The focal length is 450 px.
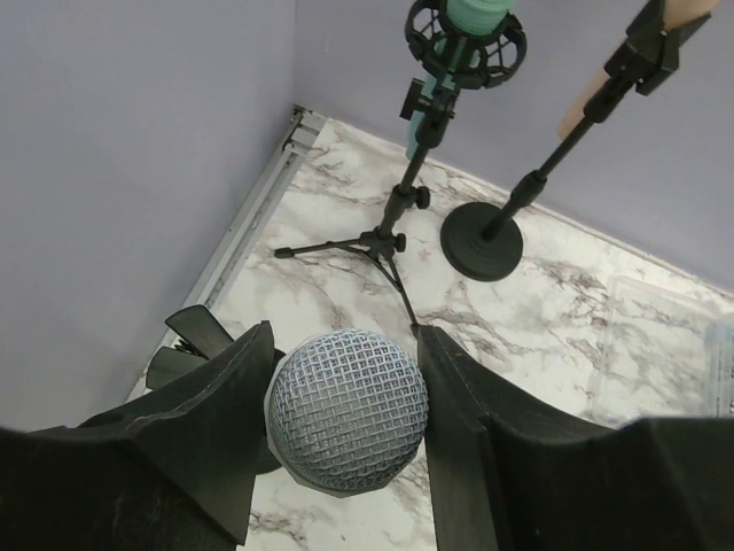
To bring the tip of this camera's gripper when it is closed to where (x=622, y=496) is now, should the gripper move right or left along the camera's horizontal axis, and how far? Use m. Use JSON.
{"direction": "right", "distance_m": 0.029}

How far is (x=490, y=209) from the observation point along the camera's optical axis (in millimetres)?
591

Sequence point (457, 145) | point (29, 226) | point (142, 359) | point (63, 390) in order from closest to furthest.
point (29, 226), point (63, 390), point (142, 359), point (457, 145)

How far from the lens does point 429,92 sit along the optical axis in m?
0.32

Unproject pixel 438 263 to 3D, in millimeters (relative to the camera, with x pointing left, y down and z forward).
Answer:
(-86, -22, 567)

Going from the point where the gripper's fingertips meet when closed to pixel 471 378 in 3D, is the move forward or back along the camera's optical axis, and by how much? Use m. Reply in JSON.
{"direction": "back", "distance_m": 0.052}

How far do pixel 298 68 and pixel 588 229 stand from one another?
0.45 metres

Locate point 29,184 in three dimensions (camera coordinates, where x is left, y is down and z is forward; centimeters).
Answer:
(18.7, -5.3, 24.4)

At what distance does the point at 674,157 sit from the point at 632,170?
0.147ft

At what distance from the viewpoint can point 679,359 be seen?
0.58 metres

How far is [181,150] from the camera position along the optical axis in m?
0.39

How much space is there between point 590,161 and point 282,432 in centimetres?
54.0

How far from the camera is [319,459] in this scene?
11.6cm

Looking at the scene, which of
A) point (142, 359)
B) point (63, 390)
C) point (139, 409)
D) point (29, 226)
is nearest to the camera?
point (139, 409)

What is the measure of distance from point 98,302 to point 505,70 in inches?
14.28

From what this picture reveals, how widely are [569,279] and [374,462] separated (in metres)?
0.55

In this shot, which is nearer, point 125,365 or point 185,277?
point 125,365

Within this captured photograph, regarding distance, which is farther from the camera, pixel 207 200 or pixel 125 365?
pixel 207 200

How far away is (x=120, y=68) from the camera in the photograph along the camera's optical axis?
0.28 meters

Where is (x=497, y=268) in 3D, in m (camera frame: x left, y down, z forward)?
(-0.159, -0.016, 0.564)

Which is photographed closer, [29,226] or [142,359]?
[29,226]

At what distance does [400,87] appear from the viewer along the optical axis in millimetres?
547

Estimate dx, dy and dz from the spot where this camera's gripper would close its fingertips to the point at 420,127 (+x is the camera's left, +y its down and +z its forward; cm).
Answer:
(-4.2, -12.9, 17.3)

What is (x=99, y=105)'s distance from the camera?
0.27 meters

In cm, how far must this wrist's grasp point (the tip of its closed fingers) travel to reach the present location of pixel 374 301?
38.4

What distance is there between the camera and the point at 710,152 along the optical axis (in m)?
0.47

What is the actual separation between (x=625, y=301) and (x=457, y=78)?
0.42 meters
